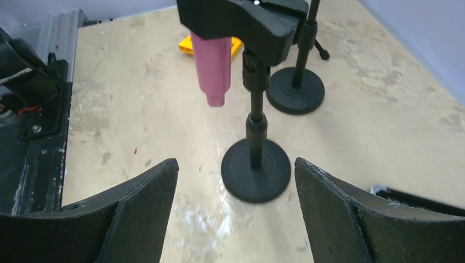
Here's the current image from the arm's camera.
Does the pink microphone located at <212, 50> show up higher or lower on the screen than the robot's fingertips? Higher.
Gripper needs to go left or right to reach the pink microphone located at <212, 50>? Left.
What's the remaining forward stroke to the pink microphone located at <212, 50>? 9.3 centimetres.
